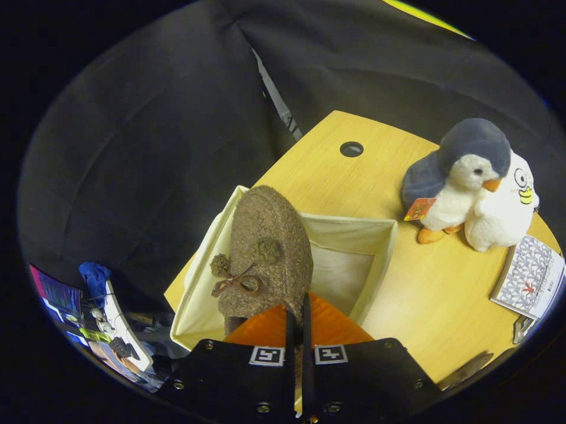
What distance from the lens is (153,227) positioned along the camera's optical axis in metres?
0.620

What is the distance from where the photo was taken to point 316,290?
280 millimetres

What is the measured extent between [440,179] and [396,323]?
0.251 metres

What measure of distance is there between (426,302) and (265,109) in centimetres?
80.3

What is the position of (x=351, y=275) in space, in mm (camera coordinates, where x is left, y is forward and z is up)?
(-107, 270, -115)

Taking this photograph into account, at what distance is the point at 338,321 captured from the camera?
87 mm

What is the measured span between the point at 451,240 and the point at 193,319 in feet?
1.379

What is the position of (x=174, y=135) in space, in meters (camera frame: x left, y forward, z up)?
(0.356, 0.487, 0.282)

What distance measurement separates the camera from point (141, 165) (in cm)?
47.0

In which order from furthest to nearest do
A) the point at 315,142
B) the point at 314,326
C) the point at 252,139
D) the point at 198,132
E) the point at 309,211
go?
1. the point at 252,139
2. the point at 198,132
3. the point at 315,142
4. the point at 309,211
5. the point at 314,326

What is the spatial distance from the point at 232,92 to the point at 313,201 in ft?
1.697

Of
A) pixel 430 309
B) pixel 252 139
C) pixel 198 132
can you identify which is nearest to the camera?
pixel 430 309

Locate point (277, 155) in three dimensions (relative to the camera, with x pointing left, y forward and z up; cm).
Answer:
(2.5, 81.2, 28.7)

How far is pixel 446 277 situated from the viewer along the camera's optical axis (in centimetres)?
20.4

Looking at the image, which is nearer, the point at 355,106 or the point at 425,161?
the point at 425,161

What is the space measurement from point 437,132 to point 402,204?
0.955 ft

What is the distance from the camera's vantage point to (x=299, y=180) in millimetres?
403

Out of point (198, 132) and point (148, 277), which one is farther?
point (148, 277)

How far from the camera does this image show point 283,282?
0.113m

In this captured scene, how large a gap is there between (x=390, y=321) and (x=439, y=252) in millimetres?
155

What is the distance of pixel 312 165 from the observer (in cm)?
41.2

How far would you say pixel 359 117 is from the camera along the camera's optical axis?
0.458 metres

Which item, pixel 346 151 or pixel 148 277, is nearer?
pixel 346 151
